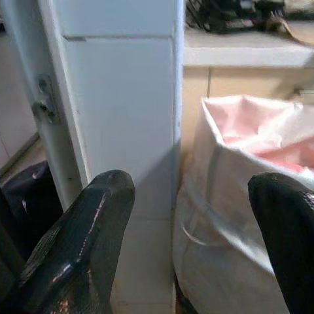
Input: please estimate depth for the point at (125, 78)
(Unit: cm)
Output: 32.8 centimeters.
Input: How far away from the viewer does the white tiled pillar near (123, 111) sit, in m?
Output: 0.353 meters.
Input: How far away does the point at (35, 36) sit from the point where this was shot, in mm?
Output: 298 millimeters.
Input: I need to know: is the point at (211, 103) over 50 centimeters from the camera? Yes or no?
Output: No.
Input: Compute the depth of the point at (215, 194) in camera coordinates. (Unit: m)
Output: 0.329 meters.
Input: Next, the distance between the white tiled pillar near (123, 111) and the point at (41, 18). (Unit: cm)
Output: 13.5 centimeters.
